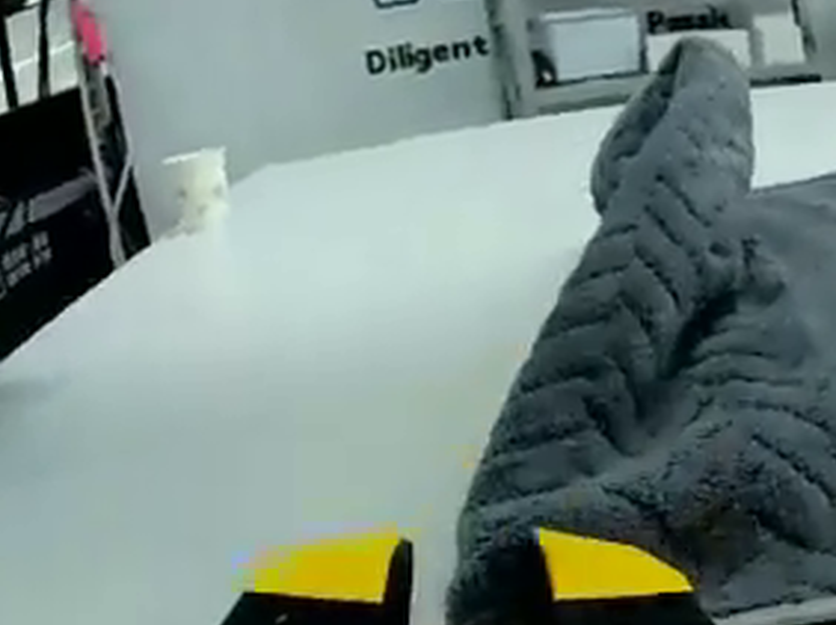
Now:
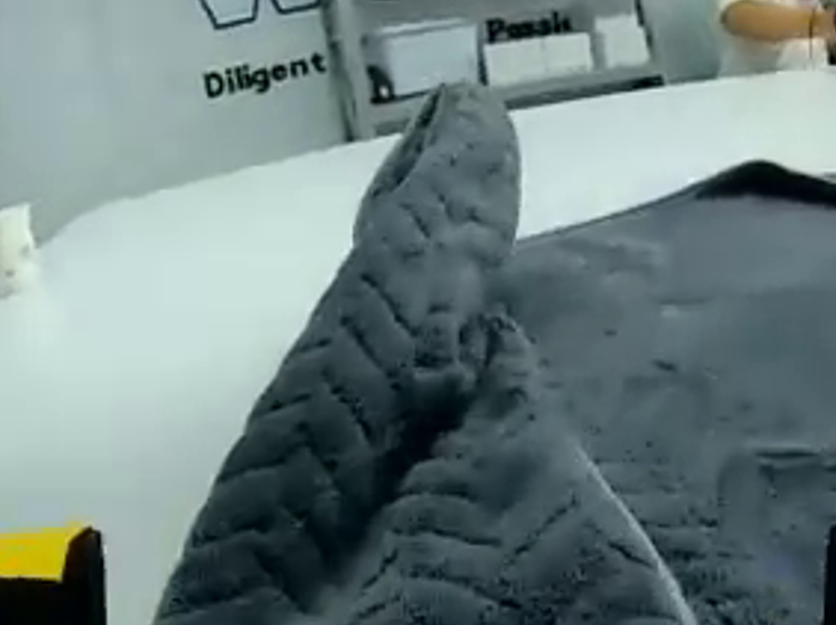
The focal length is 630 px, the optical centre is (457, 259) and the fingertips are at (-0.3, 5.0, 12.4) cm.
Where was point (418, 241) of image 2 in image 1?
[694, 155]
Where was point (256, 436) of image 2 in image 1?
[575, 301]
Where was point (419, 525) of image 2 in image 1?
[728, 376]
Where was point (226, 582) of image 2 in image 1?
[560, 423]
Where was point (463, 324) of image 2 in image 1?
[734, 229]
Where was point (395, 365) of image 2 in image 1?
[694, 248]
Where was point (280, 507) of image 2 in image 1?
[606, 358]
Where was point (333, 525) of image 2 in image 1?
[645, 382]
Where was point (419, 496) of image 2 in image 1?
[719, 357]
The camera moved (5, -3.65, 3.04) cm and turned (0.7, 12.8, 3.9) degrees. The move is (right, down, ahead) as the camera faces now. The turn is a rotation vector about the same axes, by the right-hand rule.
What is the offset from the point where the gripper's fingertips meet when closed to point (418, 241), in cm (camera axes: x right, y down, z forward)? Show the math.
Same point in image 1: (694, 155)
Lens distortion: too large to triangulate
Depth: about 22.2 cm
Right of the camera = (x - centre x) * depth / focal length = (418 - 457) * 22.2 / 630 = -1.4 cm
Down from the camera = (y - centre y) * depth / focal length = (241 - 259) * 22.2 / 630 = -0.6 cm
From the fingertips = (right, down, depth) - fingertips = (-1.4, -0.6, 22.2) - (-0.3, 5.0, 12.4) = (-1.1, -5.6, 9.8) cm
Between the fingers? no
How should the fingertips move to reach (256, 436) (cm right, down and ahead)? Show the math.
Same point in image 1: (575, 301)
Lens distortion: too large to triangulate
Depth: about 16.7 cm
Right of the camera: about -5.7 cm
Down from the camera: about 5.0 cm
From the fingertips = (right, down, depth) - fingertips = (-5.7, 5.0, 16.7) - (-0.3, 5.0, 12.4) = (-5.4, 0.0, 4.3) cm
Between the fingers? no
